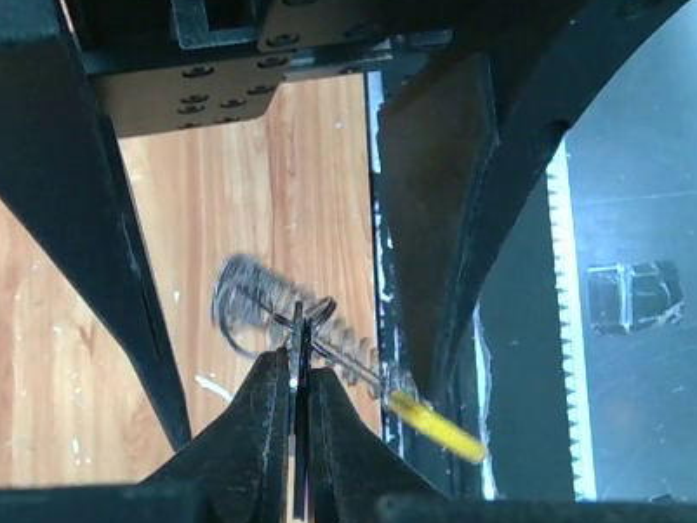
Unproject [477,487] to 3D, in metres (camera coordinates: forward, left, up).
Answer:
(0.435, -0.082, -0.145)

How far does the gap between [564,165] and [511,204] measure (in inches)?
13.75

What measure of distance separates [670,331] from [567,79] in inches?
14.80

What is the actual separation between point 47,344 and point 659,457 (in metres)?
0.415

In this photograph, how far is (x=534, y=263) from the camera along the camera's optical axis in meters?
0.458

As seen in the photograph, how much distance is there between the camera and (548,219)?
46.3 centimetres

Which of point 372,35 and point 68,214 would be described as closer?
point 68,214

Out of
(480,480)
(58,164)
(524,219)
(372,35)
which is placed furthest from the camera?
(524,219)

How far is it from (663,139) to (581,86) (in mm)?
390

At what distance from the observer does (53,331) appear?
469mm

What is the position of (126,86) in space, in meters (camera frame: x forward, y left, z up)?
(0.131, 0.043, 0.034)

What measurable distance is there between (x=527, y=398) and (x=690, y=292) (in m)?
0.125

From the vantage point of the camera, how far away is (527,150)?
132mm

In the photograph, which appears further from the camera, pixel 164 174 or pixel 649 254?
pixel 164 174

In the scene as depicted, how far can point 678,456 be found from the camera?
0.432m

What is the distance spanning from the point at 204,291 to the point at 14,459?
0.179 metres

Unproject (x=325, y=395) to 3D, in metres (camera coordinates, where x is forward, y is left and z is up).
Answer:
(0.115, 0.004, -0.023)

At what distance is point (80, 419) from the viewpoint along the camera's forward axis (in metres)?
0.457

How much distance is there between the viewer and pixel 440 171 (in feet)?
0.490

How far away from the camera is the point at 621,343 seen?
0.446 metres

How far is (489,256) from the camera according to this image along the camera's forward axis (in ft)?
0.491

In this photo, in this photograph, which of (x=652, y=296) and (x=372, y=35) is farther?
(x=652, y=296)

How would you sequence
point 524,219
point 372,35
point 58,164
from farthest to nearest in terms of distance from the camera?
point 524,219 → point 372,35 → point 58,164
